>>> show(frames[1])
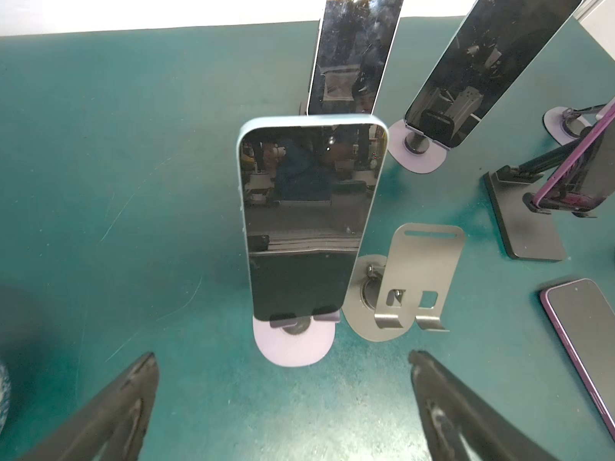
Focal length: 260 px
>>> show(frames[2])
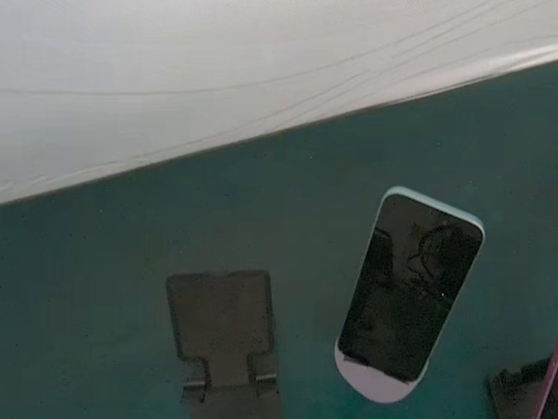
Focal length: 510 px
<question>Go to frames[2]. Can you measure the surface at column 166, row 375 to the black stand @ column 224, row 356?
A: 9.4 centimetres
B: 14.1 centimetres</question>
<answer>A: 9.4 centimetres</answer>
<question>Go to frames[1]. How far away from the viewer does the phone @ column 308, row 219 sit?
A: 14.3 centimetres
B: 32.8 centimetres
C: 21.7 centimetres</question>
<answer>A: 14.3 centimetres</answer>
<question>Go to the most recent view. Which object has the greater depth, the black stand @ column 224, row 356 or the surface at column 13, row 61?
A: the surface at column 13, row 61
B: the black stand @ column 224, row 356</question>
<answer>A: the surface at column 13, row 61</answer>
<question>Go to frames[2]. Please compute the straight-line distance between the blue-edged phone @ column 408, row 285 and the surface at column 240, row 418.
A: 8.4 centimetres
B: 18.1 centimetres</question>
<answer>B: 18.1 centimetres</answer>
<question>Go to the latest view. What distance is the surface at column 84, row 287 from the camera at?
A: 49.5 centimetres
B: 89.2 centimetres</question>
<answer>A: 49.5 centimetres</answer>
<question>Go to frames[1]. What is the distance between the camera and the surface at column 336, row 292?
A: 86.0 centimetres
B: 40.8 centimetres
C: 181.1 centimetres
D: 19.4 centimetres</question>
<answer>D: 19.4 centimetres</answer>
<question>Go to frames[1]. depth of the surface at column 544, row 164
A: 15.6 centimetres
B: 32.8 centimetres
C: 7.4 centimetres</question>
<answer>B: 32.8 centimetres</answer>
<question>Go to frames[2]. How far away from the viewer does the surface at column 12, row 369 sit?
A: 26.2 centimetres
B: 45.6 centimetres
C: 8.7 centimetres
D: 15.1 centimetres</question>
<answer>B: 45.6 centimetres</answer>
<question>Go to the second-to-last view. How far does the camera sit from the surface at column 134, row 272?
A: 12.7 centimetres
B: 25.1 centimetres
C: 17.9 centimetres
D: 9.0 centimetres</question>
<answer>B: 25.1 centimetres</answer>
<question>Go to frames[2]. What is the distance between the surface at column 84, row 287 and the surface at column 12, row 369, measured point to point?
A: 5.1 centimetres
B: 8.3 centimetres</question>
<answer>B: 8.3 centimetres</answer>
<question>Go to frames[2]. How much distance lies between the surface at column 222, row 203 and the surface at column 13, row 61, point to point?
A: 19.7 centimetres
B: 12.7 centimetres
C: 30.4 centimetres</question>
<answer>A: 19.7 centimetres</answer>
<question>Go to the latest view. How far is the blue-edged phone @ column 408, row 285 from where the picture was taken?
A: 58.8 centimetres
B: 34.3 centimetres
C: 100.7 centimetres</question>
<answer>B: 34.3 centimetres</answer>
